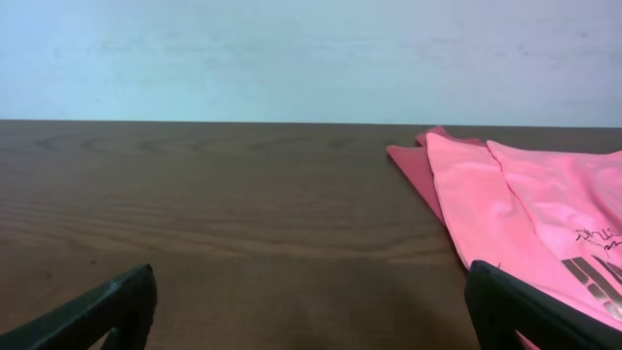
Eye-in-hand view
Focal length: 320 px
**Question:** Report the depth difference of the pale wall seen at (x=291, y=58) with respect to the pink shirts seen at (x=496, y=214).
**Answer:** 0.199 metres

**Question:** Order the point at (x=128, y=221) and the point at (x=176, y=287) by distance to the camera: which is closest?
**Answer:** the point at (x=176, y=287)

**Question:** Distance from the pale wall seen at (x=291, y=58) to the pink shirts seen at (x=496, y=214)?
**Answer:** 0.401 metres

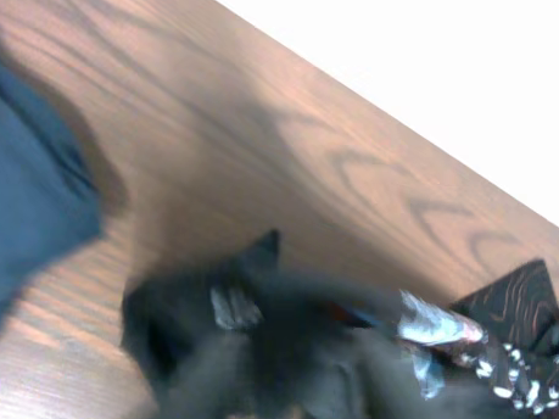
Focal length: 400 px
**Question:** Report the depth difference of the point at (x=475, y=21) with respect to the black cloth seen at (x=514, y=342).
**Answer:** -0.105 metres

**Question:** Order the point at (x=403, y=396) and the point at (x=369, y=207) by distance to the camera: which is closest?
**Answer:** the point at (x=403, y=396)

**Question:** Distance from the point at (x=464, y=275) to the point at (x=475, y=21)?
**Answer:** 0.270 metres

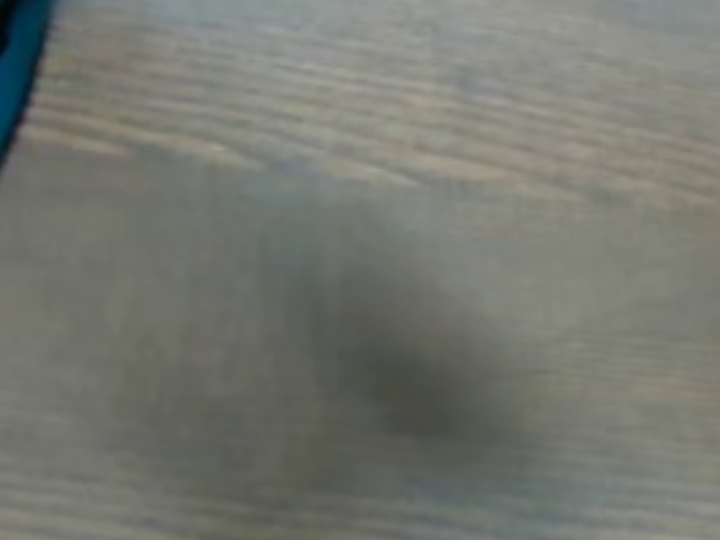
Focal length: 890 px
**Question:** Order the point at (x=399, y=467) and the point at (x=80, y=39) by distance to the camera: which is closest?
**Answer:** the point at (x=399, y=467)

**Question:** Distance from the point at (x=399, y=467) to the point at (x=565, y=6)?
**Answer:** 0.299 metres

